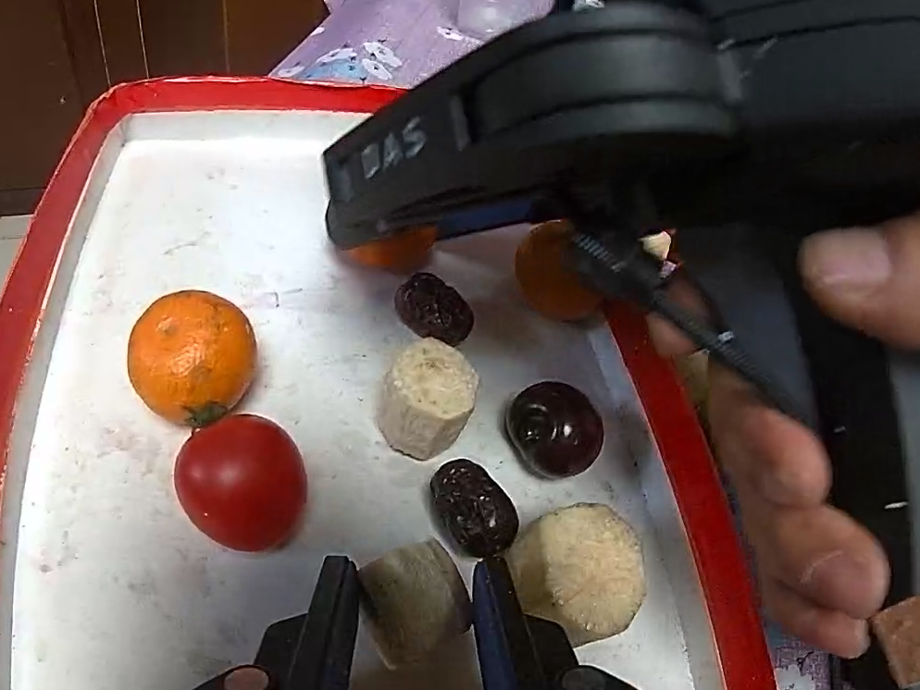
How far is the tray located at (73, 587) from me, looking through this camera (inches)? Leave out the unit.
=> 5.0
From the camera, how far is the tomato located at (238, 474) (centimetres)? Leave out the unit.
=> 12.5
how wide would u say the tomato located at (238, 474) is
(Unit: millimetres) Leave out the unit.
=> 30
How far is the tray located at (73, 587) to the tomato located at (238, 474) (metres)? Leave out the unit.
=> 0.059
